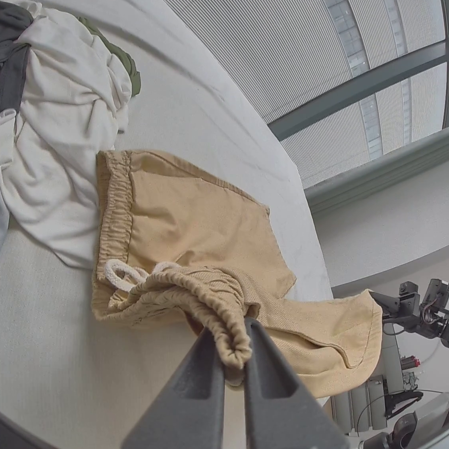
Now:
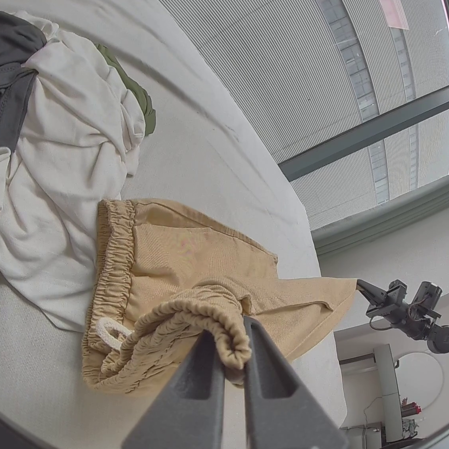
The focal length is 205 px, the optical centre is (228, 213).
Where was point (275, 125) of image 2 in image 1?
[262, 85]
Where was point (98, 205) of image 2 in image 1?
[96, 156]
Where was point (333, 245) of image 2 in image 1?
[326, 202]
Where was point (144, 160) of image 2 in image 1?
[133, 117]
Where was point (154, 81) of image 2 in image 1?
[135, 46]
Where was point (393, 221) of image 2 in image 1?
[385, 178]
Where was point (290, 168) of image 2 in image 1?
[280, 127]
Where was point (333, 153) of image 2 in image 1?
[322, 110]
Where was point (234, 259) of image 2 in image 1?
[226, 207]
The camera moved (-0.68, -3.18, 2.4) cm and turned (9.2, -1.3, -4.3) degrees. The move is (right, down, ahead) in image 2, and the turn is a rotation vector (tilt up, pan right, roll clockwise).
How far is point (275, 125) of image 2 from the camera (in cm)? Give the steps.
Same point in image 1: (262, 85)
Lens distortion: too large to triangulate
Depth ≈ 124.0 cm
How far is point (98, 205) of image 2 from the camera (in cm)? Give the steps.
Same point in image 1: (96, 156)
Lens distortion: too large to triangulate
Depth ≈ 16.8 cm
